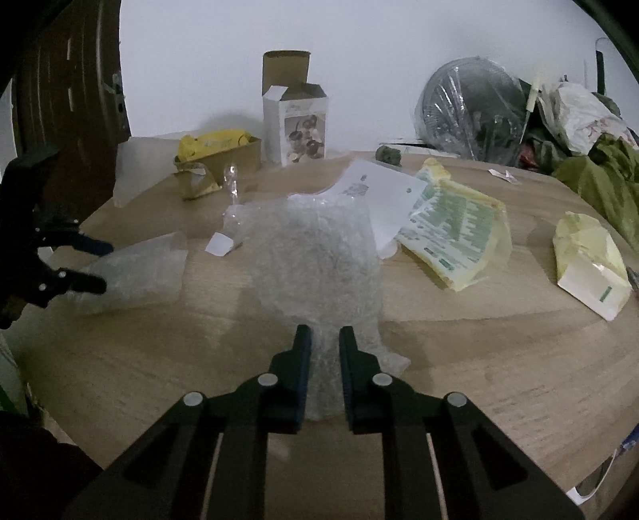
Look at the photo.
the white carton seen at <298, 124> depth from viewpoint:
36.0 cm.
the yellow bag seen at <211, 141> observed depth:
36.3 cm.
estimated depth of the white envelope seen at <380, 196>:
21.4 cm.
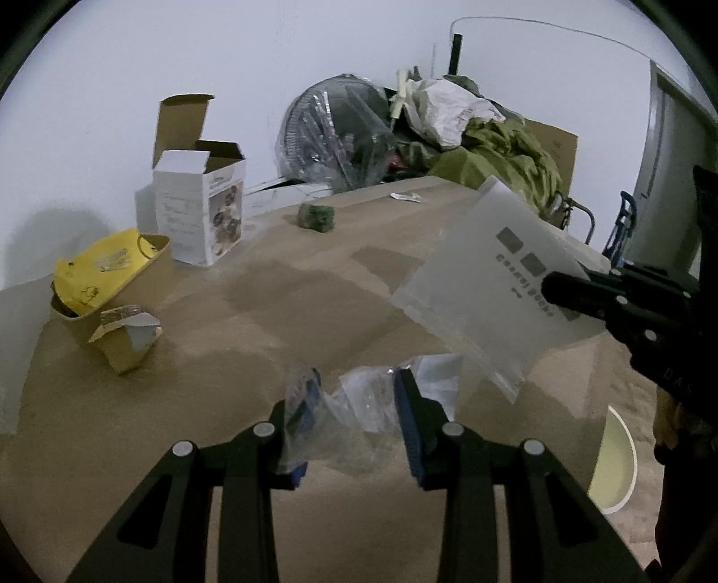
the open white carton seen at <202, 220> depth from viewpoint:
27.3 cm.
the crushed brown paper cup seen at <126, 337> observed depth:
16.8 cm.
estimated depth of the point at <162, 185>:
25.1 cm.
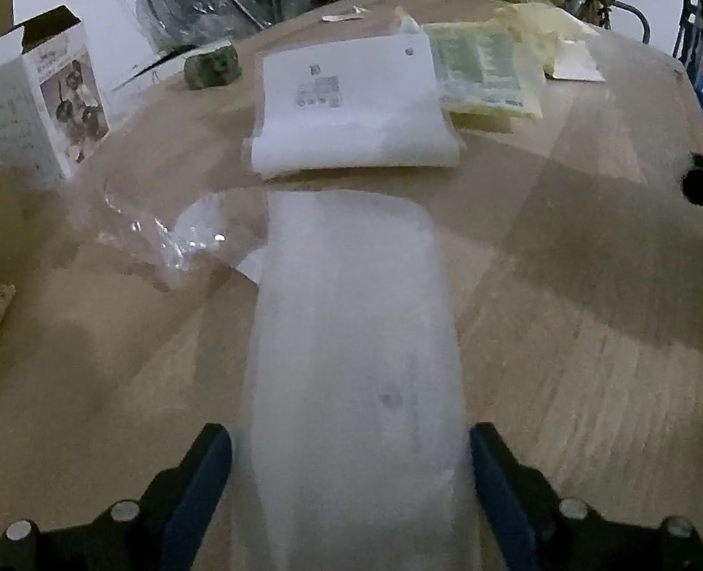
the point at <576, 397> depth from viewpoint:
12.4 cm.
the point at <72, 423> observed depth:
13.1 cm.
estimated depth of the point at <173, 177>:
24.1 cm.
